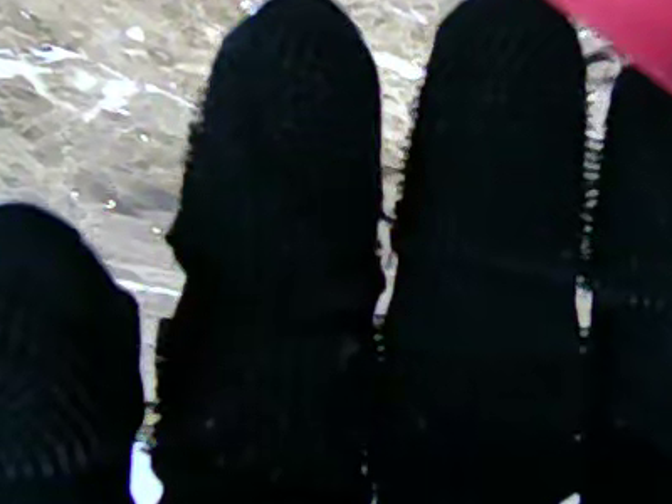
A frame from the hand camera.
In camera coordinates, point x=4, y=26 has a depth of 25.5 centimetres.
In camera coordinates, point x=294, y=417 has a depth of 8.7 centimetres.
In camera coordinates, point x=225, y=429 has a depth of 8.6 centimetres.
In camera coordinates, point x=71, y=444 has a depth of 8.3 centimetres.
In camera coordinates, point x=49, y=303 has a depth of 8.2 centimetres.
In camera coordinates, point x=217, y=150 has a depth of 9.3 centimetres.
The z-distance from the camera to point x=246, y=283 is 8.9 centimetres.
